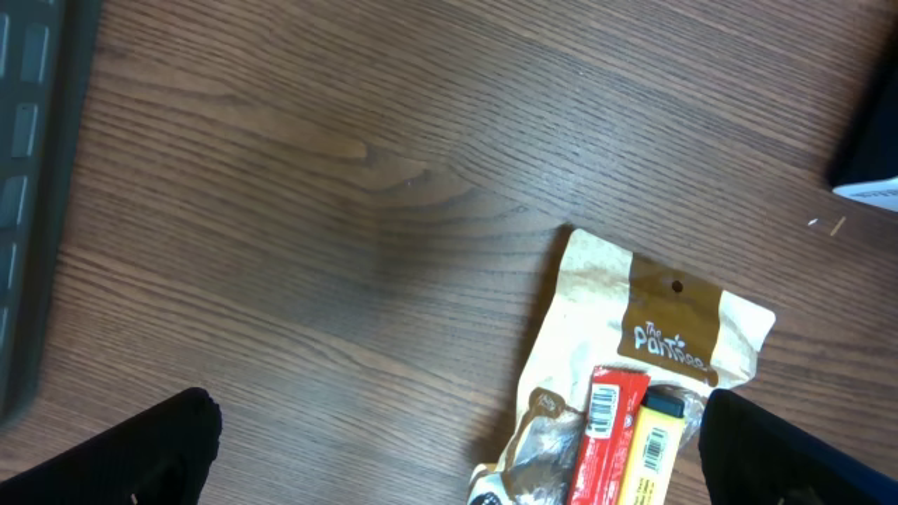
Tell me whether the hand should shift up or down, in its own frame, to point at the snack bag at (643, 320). down
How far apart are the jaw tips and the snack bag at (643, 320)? 20.3 cm
